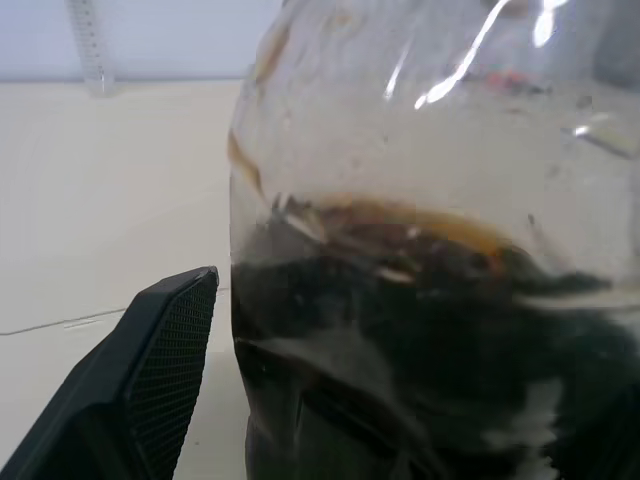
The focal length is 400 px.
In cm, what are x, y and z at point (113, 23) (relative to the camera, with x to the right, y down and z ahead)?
(-22.7, -23.9, 42.3)

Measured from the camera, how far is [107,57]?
1.429 ft

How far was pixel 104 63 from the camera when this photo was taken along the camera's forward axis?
16.95 inches

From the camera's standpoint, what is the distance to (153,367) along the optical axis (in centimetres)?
6.4

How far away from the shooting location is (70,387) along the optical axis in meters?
0.06

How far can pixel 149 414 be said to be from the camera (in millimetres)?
63

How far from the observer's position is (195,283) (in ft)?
0.28

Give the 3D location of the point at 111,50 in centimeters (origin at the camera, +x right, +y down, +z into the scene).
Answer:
(-23.7, -21.7, 43.7)

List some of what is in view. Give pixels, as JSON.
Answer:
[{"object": "dark drink", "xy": [420, 351]}]

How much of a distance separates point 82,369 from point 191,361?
0.074ft

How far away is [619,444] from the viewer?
0.06 m

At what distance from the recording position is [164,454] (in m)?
0.07
